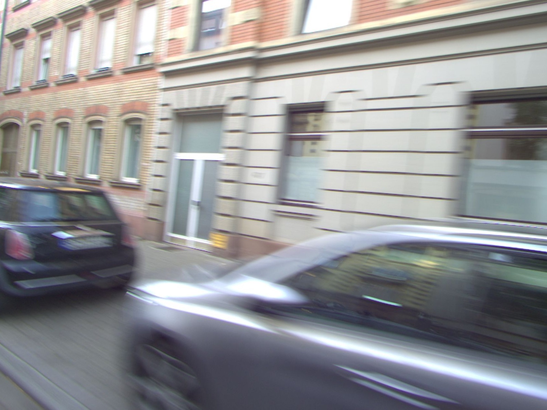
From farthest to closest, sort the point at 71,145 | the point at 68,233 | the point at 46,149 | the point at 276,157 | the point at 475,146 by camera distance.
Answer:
1. the point at 46,149
2. the point at 71,145
3. the point at 276,157
4. the point at 475,146
5. the point at 68,233

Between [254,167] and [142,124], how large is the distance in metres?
4.64

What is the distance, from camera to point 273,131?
7.40m

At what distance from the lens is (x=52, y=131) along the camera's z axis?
12.9 metres

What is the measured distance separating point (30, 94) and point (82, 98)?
4026 mm

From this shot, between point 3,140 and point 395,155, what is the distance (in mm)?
17421

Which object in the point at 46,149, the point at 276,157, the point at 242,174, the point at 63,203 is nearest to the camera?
the point at 63,203

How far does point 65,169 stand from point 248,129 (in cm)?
807

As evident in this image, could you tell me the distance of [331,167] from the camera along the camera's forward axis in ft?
21.5

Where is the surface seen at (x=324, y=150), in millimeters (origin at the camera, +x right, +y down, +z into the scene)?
(1075, -1089, 6961)

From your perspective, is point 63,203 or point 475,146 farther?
point 475,146

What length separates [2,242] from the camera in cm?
353

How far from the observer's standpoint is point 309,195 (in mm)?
7124

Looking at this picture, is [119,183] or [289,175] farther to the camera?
[119,183]

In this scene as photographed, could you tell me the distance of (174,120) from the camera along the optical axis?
9.15 m

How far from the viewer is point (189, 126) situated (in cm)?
907

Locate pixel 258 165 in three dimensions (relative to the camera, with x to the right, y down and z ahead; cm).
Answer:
(-32, -85, 753)

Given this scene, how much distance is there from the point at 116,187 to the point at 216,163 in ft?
12.8

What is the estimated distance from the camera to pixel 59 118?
41.6 ft

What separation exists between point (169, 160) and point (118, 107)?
10.1 feet

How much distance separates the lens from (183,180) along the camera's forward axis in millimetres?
9149

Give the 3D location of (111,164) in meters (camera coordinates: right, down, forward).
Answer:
(-5.00, -1.19, 10.76)

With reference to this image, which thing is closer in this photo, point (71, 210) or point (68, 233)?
point (68, 233)
